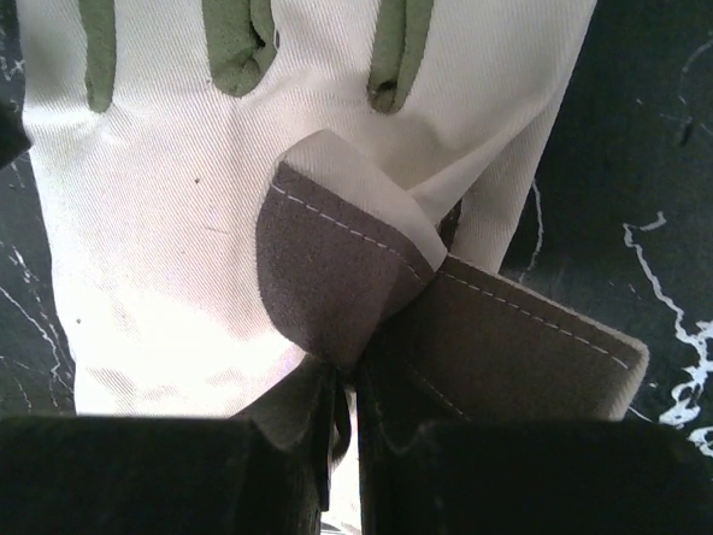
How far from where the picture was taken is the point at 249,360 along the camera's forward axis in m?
0.162

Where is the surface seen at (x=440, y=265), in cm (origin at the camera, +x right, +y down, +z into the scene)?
(1.9, 0.0, 11.0)

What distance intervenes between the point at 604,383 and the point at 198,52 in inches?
4.79

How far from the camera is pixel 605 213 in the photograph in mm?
129

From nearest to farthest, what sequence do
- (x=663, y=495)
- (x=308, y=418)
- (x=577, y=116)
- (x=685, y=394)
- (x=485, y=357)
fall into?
(x=663, y=495), (x=308, y=418), (x=485, y=357), (x=577, y=116), (x=685, y=394)

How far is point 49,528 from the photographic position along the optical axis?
0.095ft

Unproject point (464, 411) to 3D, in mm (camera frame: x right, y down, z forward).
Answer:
(23, 30, 98)

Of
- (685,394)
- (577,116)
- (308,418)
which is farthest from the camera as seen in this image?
(685,394)

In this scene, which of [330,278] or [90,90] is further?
[90,90]

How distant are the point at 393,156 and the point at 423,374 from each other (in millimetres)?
57

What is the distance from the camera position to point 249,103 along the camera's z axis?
12.6cm

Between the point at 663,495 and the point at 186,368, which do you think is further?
the point at 186,368

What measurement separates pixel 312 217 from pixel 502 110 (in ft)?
0.180

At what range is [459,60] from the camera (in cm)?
11.3

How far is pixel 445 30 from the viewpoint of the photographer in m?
0.112

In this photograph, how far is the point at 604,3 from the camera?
10.8cm

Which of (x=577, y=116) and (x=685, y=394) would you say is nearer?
(x=577, y=116)

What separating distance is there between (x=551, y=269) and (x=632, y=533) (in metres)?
0.118

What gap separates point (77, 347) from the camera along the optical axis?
166mm

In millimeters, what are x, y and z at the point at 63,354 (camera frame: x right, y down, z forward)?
(-121, 36, 193)

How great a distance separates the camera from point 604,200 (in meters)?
0.127

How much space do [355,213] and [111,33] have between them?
8.5 centimetres

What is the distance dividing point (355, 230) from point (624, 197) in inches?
3.05
